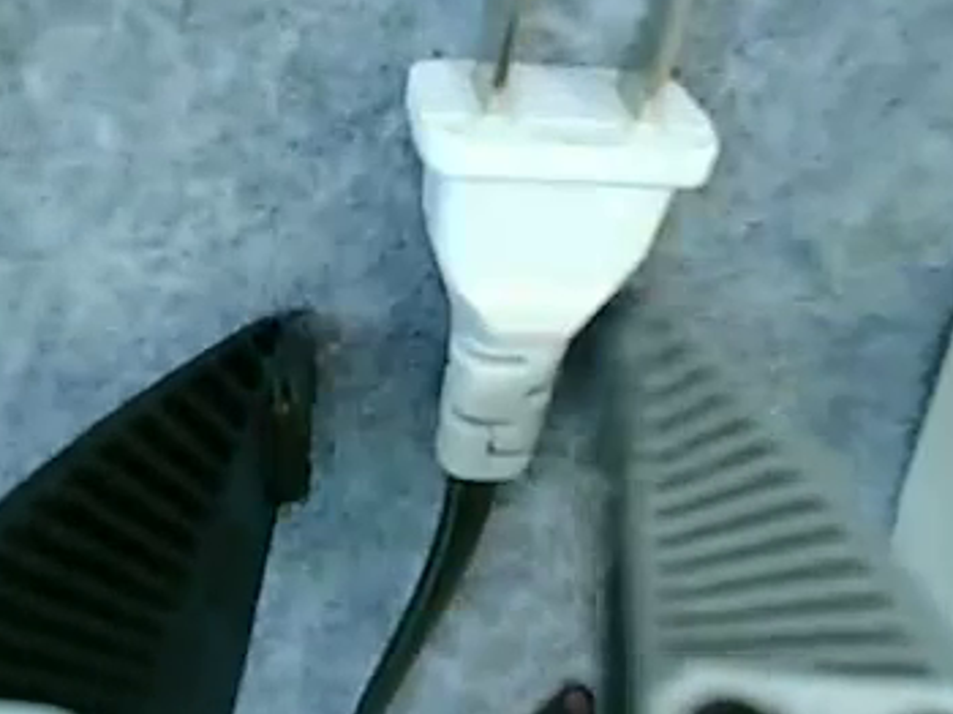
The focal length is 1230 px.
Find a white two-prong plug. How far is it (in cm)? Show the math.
Position in the image: (556, 162)
Opposite edges: (424, 204), (704, 181)
Size in pixels = √((704 - 424)² + (204 - 181)²) = 281 px
Actual size ≈ 2.3 cm
Distance = focal length × actual size / size in pixels = 1230 × 2.3 / 281 = 10.1 cm
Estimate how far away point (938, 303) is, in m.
0.122
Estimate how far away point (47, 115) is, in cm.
10.5
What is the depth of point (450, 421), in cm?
11.7
